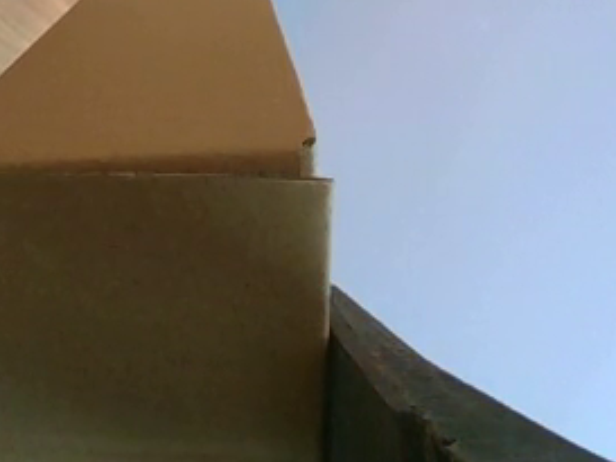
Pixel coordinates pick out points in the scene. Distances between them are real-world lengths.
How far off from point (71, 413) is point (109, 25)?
0.316ft

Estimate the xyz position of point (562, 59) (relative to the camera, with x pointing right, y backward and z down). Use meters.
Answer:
(0.213, -0.876, -0.148)

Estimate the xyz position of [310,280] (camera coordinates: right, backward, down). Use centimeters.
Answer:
(0.0, -11.9, 0.6)

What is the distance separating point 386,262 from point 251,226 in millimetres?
772

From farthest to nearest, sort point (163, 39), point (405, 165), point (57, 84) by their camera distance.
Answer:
1. point (405, 165)
2. point (163, 39)
3. point (57, 84)

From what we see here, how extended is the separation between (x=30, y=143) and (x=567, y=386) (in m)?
0.825

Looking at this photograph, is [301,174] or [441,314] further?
[441,314]

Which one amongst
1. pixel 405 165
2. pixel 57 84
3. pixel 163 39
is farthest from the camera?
pixel 405 165

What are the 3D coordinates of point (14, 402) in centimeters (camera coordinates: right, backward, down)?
(-3.7, -12.2, 2.2)

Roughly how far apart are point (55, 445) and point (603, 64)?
82.1 cm

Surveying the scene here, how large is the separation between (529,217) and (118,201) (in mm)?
798

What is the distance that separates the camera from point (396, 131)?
87.6 centimetres

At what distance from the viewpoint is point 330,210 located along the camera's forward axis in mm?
117

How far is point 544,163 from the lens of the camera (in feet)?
2.892

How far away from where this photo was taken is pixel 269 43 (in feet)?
0.570

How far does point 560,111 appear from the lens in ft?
2.885

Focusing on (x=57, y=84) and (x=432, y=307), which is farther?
(x=432, y=307)

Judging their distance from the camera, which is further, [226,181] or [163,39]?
[163,39]

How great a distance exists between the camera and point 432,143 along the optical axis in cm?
87.8

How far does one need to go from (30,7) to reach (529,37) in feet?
2.027

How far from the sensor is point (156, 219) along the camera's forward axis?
0.115 meters

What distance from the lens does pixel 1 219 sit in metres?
0.113

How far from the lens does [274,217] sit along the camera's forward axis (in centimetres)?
11.6
